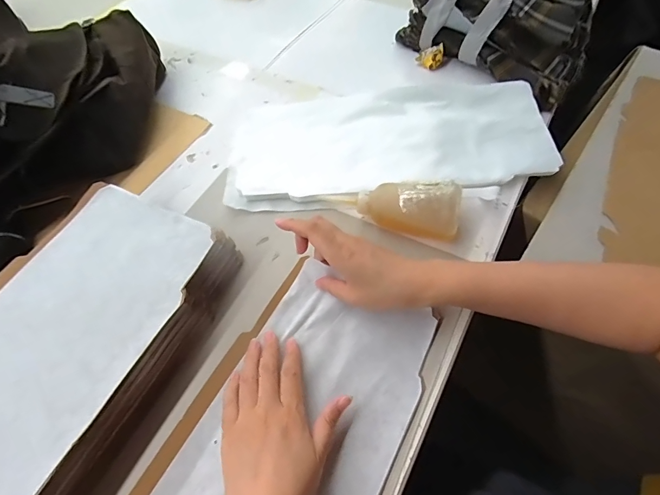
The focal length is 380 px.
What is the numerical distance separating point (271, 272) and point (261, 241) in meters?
0.047

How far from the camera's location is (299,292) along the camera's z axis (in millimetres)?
429

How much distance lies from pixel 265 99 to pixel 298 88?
5.6 centimetres

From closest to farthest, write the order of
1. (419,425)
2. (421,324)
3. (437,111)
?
(419,425) < (421,324) < (437,111)

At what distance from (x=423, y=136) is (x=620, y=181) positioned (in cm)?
27.2

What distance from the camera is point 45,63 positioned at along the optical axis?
52.2 cm

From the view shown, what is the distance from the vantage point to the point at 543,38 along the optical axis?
0.542 m

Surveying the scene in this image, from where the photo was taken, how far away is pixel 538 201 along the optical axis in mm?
495

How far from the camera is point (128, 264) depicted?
384 mm

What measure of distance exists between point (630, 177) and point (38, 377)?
0.717 metres

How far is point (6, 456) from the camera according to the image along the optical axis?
30.6 centimetres

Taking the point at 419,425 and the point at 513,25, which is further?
the point at 513,25

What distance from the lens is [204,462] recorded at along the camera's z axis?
1.135ft

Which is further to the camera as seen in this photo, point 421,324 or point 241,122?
point 241,122

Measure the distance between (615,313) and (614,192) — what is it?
0.903 ft

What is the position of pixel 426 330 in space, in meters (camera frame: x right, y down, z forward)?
(0.100, 0.086, 0.390)

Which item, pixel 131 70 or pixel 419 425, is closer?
pixel 419 425

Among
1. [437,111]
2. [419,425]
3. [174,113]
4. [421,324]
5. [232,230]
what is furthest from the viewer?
[174,113]

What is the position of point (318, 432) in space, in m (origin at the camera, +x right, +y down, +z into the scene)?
(-0.010, 0.160, 0.325)

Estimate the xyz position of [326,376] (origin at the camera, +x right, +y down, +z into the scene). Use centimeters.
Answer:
(-0.4, 12.9, 37.6)

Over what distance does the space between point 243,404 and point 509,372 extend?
604 mm

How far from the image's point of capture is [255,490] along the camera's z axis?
0.285 meters

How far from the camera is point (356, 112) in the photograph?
539 mm
